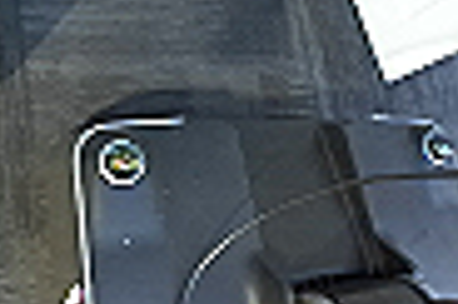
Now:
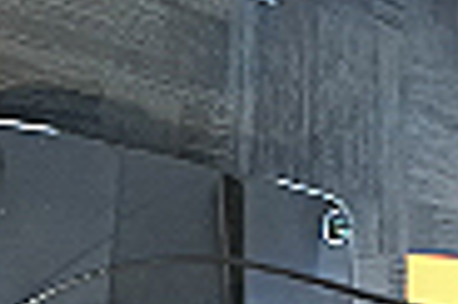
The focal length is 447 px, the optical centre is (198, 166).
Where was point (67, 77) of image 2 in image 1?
[158, 79]
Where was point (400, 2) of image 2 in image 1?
out of view
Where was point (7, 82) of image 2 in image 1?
[113, 96]
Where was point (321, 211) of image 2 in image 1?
[418, 137]
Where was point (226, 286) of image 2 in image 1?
[352, 217]
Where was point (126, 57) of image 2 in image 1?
[202, 48]
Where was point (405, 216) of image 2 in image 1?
out of view
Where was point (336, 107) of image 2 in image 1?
hidden
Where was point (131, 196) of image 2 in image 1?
[253, 160]
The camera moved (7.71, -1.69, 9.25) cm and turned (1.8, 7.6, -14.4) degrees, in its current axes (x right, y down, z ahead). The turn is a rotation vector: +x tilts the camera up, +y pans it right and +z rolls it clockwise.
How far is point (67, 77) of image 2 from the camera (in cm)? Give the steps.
Same point in image 1: (158, 79)
Lens distortion: small
With the camera's turn undone = (158, 79) rotated by (-1.8, -7.6, 14.4) degrees = (120, 77)
Parallax in x = 120 - 67 = 53 px
Pixels from centre = 120 - 198 = -78 px
Depth = (focal length * move right - pixels from centre * move ahead) / parallax = (447 * 7.71 - (-78) * 9.25) / 53 = (3446.37 - (-721.5)) / 53 = 4167.87 / 53 = 78.6 cm
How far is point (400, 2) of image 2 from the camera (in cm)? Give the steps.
Same point in image 1: out of view, so can't triangulate
Depth ≈ 139.8 cm
